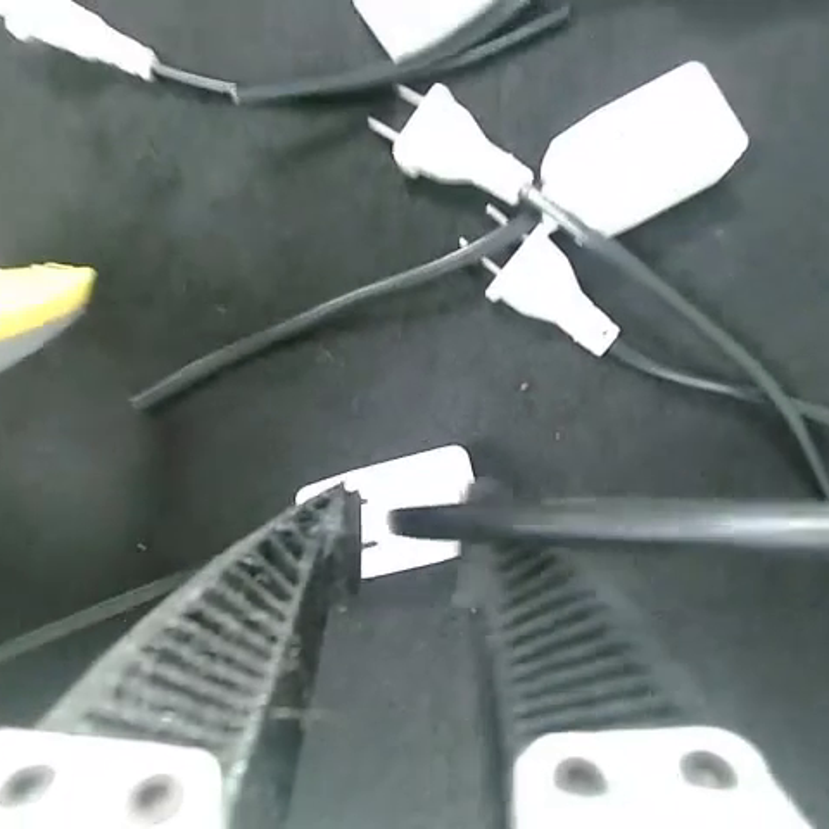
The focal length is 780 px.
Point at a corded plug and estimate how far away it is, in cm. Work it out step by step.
Location: (439, 145)
Edge pixels: (426, 177), (477, 126)
Size in the image = sqrt((477 - 426)**2 + (177 - 126)**2) = 72 px
Real size ~ 2.0 cm
Depth = focal length * real size / size in the image = 780 * 2.0 / 72 = 21.7 cm
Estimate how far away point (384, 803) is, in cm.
22.7
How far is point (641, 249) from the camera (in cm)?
23.3
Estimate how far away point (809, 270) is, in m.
0.23
